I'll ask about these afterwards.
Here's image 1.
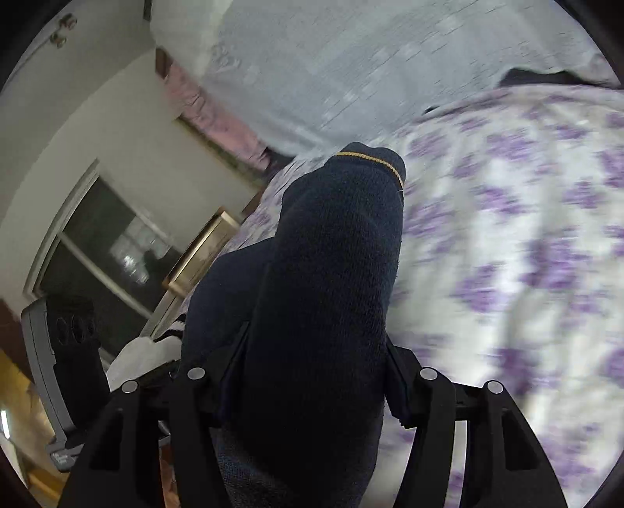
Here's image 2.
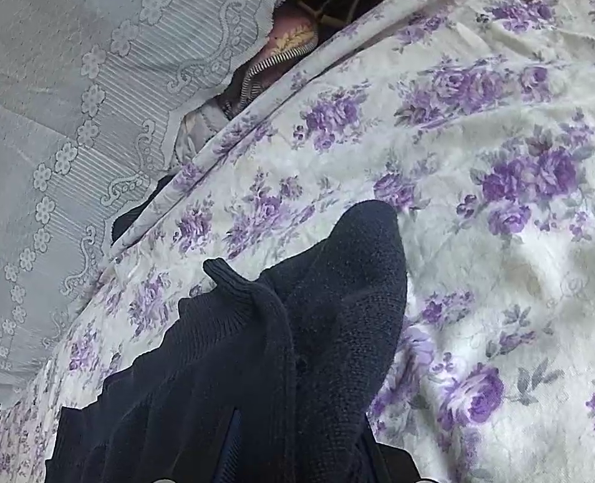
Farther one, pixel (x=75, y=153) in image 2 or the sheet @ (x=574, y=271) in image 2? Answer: Pixel (x=75, y=153) in image 2
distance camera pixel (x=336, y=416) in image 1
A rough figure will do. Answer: Roughly 8 cm
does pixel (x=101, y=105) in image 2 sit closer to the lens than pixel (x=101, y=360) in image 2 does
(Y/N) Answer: N
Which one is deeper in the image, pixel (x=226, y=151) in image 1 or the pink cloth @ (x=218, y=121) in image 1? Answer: Pixel (x=226, y=151) in image 1
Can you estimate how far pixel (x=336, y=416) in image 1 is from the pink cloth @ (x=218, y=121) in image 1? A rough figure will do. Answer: Roughly 152 cm
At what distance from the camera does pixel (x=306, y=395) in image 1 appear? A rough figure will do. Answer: Roughly 8 cm
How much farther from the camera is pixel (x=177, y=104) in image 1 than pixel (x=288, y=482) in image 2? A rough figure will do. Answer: 103 cm
